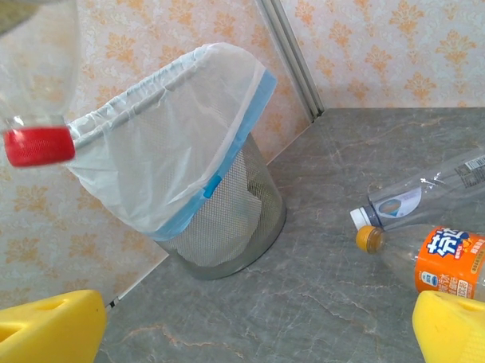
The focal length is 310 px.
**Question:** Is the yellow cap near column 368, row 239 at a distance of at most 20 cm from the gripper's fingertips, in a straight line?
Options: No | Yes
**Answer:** No

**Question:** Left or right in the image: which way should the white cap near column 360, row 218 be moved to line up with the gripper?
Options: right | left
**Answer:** left

